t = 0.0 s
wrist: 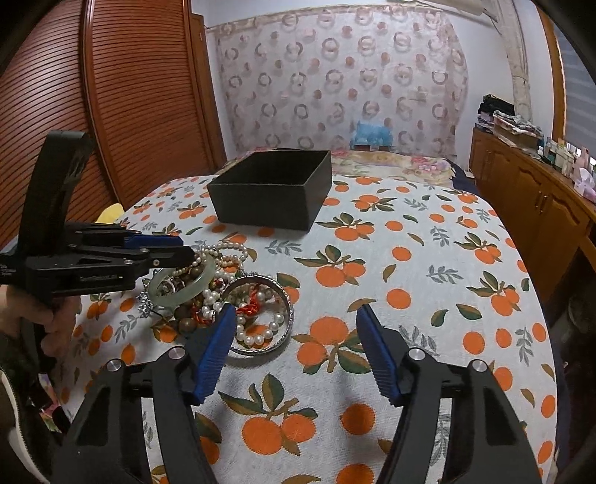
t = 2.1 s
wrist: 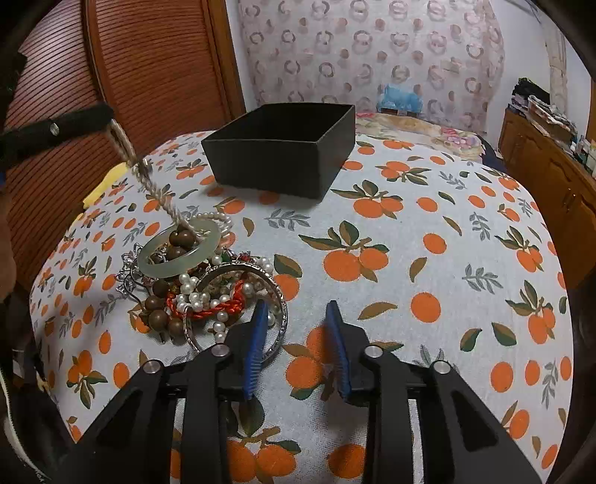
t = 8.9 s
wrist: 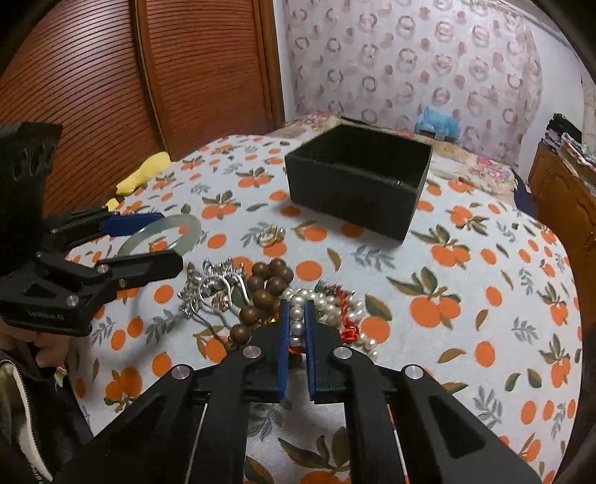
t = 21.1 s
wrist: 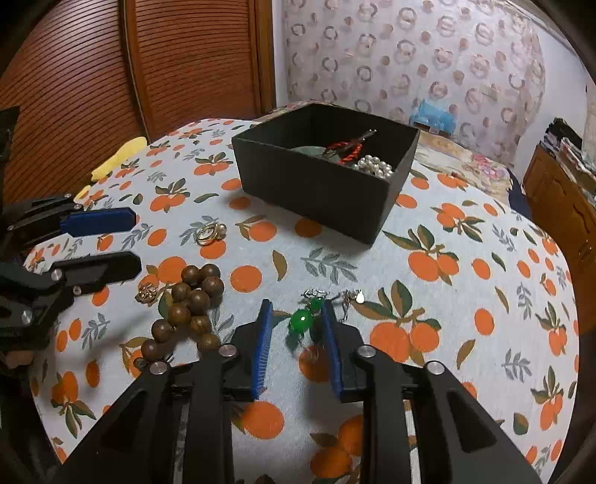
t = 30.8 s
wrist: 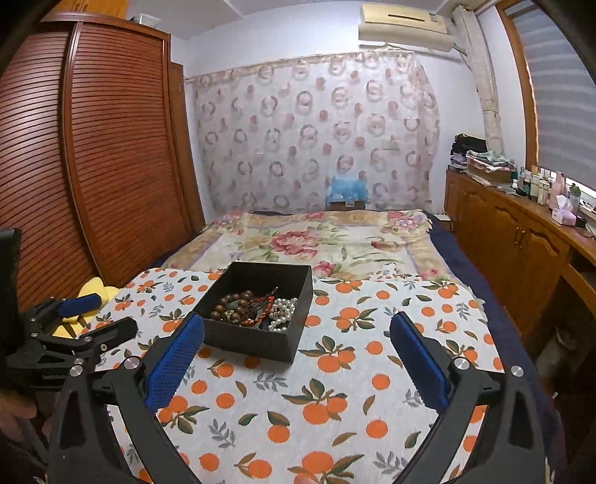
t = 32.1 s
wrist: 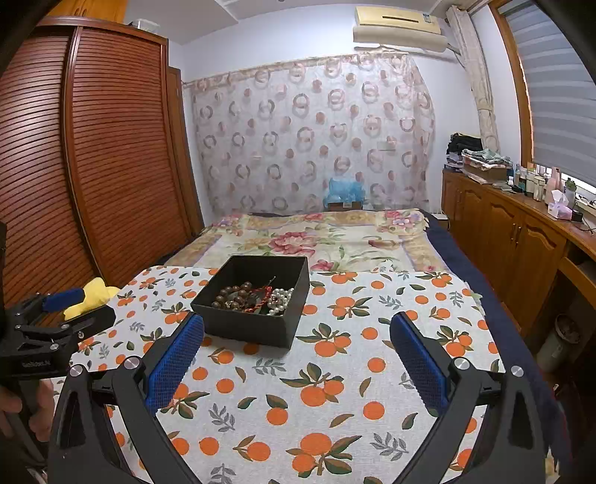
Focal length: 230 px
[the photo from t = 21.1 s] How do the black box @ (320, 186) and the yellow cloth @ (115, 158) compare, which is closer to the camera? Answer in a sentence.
I'd say the black box.
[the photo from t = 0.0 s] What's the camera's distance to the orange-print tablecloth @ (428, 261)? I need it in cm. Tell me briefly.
Around 20.0 cm.
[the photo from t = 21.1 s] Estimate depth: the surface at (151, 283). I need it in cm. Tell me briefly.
About 14.6 cm.
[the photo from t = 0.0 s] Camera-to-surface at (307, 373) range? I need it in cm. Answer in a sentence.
The camera is 13.8 cm from the surface at (307, 373).
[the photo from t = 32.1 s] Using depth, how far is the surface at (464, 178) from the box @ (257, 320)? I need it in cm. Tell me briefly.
Estimated: 194.3 cm.
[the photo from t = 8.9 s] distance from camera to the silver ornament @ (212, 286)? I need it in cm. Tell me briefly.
About 17.6 cm.
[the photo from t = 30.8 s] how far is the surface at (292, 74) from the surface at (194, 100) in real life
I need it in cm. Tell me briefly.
approx 103.1 cm
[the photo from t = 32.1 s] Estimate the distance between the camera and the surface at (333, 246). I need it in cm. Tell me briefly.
111.1 cm.
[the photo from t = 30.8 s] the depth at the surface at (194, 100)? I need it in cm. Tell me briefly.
Approximately 181.2 cm.
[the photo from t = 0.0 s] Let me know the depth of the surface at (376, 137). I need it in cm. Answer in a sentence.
It's roughly 175.9 cm from the lens.
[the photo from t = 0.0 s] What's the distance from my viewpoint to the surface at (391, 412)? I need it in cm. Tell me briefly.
Maybe 10.7 cm.
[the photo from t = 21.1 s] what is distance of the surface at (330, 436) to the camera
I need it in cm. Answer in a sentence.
I'd estimate 8.6 cm.
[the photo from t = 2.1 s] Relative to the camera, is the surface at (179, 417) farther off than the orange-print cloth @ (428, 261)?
No.
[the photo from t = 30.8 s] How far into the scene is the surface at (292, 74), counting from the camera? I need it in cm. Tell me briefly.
Roughly 161.6 cm from the viewpoint.
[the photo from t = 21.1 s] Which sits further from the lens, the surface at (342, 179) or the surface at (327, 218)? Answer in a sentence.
The farther one is the surface at (327, 218).
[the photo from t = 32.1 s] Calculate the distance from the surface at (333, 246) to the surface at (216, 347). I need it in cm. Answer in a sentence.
I get 90.0 cm.
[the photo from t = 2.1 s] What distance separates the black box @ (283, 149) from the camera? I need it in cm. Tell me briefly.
17.3 cm, roughly.
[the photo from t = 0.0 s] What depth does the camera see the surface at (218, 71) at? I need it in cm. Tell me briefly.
Looks like 169.7 cm.
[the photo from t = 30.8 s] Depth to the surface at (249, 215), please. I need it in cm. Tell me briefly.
Maybe 152.6 cm.
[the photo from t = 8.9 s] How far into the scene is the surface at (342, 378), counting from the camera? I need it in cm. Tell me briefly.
7.1 cm or so.
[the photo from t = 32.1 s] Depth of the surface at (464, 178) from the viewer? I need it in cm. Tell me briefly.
About 142.0 cm from the camera.
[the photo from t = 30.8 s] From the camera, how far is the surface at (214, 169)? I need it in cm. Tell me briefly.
Depth: 215.5 cm.
